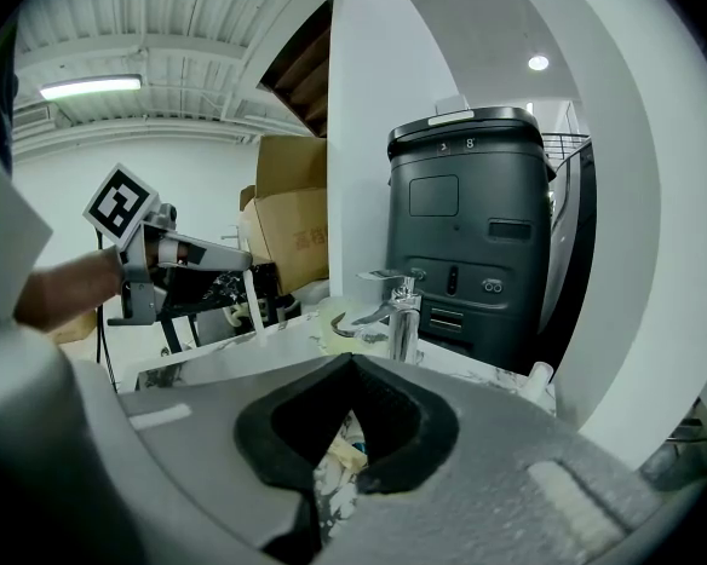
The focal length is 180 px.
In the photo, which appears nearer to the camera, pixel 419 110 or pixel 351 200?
pixel 351 200

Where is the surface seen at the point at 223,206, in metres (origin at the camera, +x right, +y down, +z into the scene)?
(-2.212, -1.264, 2.550)

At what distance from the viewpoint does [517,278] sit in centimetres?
39.2

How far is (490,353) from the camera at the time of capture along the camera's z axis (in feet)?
1.515

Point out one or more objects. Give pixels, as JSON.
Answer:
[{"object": "cup", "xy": [334, 321]}]

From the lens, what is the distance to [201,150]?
2044 millimetres

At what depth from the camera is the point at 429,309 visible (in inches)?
22.39

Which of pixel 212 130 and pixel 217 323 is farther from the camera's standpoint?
pixel 212 130

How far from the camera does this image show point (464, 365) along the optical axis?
0.780ft

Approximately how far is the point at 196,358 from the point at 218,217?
10.890 feet

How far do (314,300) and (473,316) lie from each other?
2.730 ft

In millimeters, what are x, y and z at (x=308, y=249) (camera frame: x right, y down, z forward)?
(-217, -155, 847)

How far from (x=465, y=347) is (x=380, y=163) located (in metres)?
0.853

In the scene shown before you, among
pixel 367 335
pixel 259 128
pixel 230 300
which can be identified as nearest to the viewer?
pixel 367 335

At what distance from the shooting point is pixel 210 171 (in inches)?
88.36

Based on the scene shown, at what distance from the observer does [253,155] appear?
2575mm

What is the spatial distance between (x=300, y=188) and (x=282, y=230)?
0.219 m

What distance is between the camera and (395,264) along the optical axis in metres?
0.640
